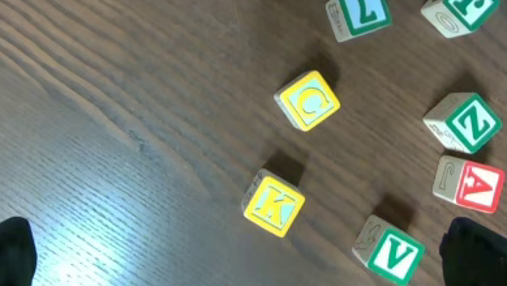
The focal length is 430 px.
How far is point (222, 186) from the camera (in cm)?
29.7
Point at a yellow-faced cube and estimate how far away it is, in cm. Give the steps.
Pixel: (305, 98)
Edge pixels: (287, 115), (328, 86)
Size in the image = √((328 − 287)² + (115 − 86)²) = 50 px
True size ≈ 3.2 cm
Distance = focal length × true size ÷ size in the image = 430 × 3.2 ÷ 50 = 27.5 cm
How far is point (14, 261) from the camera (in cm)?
8.7
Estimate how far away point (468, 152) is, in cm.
27.8
